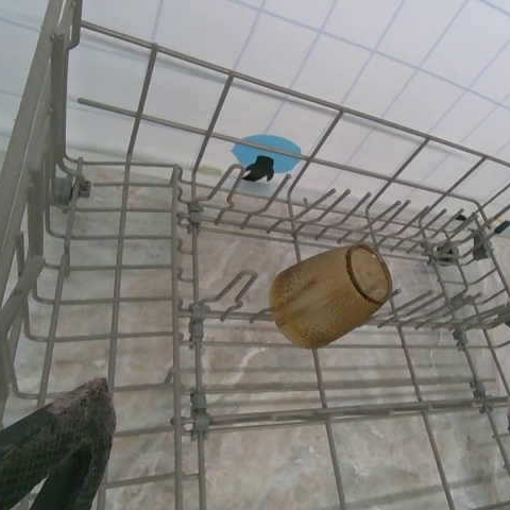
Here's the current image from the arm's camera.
The overall length of the amber cup works out to 9.7 cm.
The amber cup is at a depth of 30.5 cm.
The real-world width of the amber cup is close to 6.5 cm.
